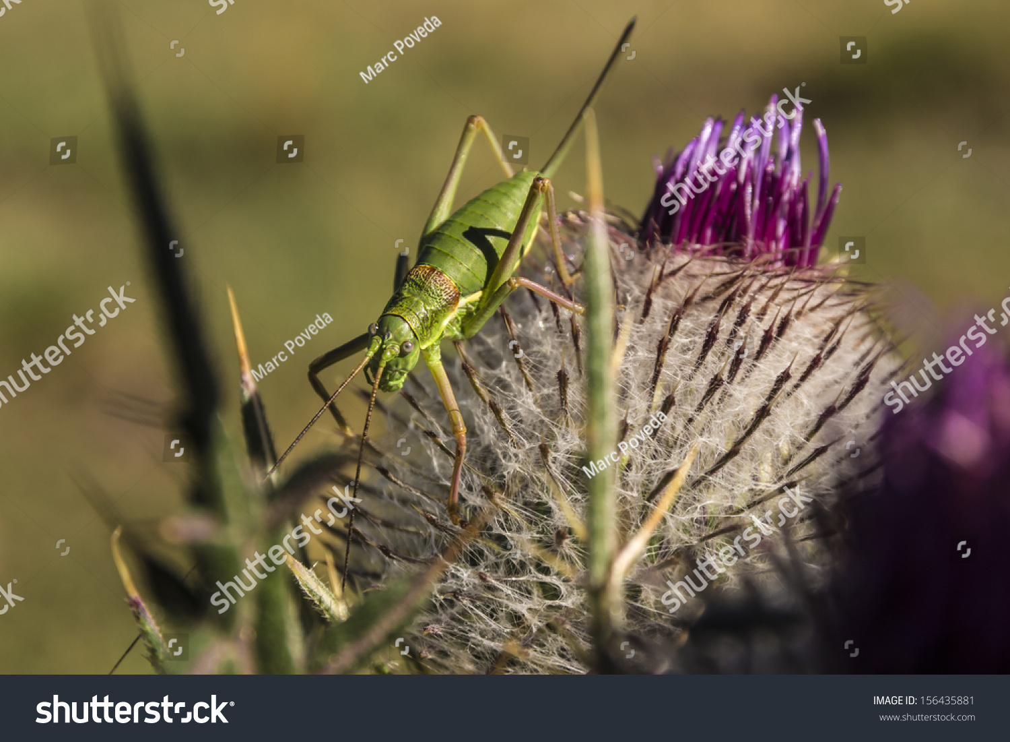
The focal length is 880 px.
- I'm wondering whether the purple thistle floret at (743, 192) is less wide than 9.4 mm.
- nope
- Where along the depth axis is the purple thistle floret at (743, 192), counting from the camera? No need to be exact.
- 104 mm
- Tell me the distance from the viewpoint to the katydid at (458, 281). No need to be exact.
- 101 mm
